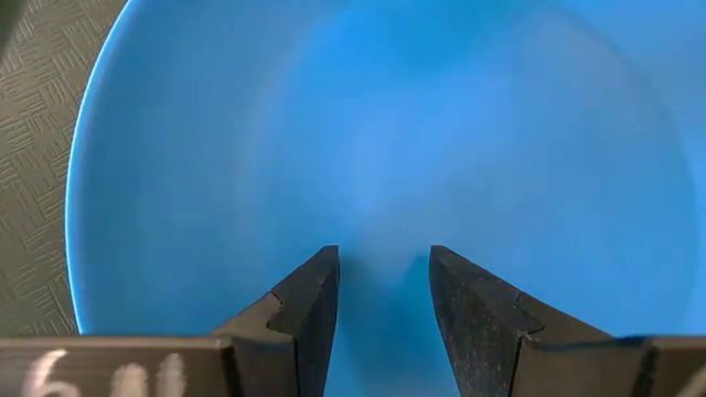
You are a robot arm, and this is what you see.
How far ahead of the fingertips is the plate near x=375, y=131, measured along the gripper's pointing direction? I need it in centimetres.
2.5
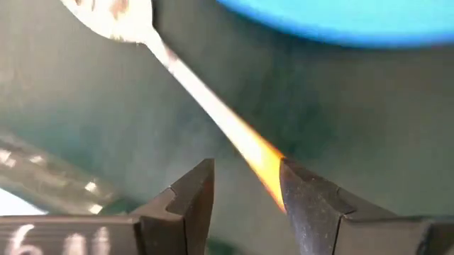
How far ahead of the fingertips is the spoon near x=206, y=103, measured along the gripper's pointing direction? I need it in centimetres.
1.7
